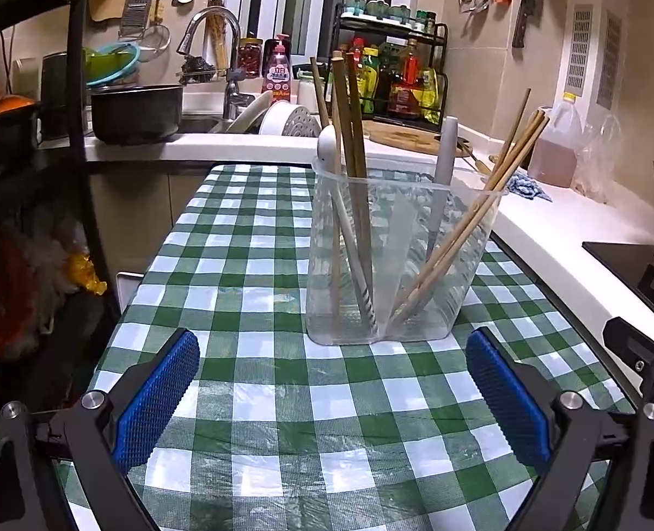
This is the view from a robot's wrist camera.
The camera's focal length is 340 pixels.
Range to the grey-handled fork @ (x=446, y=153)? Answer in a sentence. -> The camera is 0.23 meters from the grey-handled fork @ (x=446, y=153).
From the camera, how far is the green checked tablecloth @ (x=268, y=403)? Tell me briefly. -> Approximately 0.23 meters.
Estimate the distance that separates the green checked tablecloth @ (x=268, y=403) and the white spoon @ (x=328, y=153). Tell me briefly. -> approx 0.18 meters
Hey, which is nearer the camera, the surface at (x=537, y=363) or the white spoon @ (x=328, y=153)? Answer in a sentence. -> That would be the white spoon @ (x=328, y=153).
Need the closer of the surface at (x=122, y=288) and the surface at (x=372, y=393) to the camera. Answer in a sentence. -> The surface at (x=372, y=393) is closest.
